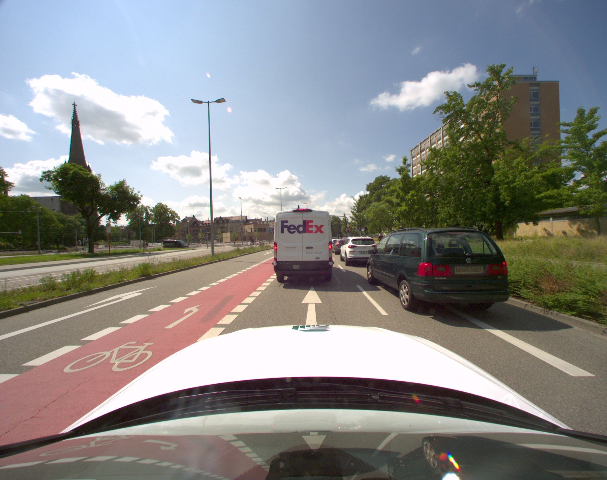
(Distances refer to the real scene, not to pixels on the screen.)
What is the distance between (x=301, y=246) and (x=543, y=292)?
5.72m

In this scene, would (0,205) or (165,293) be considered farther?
(0,205)

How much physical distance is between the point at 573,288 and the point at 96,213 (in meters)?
40.9

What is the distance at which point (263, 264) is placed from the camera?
13.7 metres

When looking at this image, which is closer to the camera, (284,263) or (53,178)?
(284,263)

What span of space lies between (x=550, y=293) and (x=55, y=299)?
11.0 m

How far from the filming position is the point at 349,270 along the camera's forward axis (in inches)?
439

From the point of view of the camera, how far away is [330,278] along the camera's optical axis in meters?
8.08

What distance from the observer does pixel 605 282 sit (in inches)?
150

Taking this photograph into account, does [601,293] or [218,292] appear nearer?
[601,293]

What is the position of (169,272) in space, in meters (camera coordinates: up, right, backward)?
(-1.55, -6.36, -10.47)

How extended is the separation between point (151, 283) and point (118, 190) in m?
29.1

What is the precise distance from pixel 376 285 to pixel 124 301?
276 inches

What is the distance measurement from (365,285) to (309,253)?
2.10 m

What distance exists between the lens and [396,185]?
41.1 feet

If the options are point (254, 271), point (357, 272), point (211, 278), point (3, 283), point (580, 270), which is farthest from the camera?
point (254, 271)

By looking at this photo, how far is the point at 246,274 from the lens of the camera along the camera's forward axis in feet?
33.3

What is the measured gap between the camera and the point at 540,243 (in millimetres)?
12230

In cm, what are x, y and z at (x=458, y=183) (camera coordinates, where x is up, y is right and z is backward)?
(527, 1463, -2203)

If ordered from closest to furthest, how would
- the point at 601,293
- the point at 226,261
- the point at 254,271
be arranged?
1. the point at 601,293
2. the point at 254,271
3. the point at 226,261

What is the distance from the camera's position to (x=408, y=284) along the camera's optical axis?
15.0 ft

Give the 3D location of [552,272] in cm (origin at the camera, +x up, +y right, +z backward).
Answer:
(-71, 524, -487)

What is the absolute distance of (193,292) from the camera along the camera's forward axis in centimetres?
670
